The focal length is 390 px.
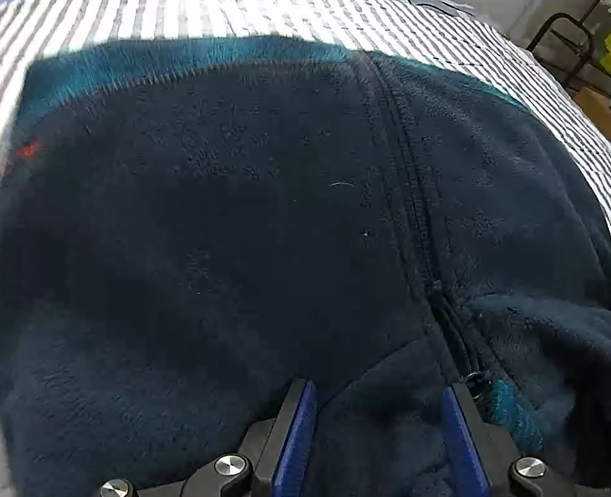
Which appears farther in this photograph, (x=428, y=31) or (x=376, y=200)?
(x=428, y=31)

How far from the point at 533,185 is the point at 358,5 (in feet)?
1.46

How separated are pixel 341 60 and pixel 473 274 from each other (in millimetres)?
101

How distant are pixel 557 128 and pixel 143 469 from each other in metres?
0.52

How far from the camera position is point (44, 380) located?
0.285ft

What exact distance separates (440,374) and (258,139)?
3.77 inches

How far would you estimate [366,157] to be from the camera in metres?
0.14

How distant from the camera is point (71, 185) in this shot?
10.4 centimetres

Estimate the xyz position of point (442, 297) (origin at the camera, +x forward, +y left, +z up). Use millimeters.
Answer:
(124, -45, -16)

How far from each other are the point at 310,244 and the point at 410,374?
0.166 feet

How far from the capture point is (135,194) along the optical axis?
4.34 inches

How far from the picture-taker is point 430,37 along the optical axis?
469 mm

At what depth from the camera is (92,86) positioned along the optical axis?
4.57 inches

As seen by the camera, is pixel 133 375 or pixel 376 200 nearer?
pixel 133 375

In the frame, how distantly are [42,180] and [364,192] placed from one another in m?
0.11

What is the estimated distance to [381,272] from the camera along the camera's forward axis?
0.401 ft

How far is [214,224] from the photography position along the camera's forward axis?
0.11 meters

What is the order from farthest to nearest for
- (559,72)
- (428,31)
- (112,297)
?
(559,72) → (428,31) → (112,297)

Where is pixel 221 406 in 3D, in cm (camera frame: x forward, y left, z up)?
(9.9, 2.4, -4.2)

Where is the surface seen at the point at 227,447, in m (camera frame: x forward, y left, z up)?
(0.094, 0.023, -0.052)

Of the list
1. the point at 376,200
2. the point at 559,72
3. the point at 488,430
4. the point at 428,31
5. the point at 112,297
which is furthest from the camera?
the point at 559,72

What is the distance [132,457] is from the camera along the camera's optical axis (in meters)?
0.09
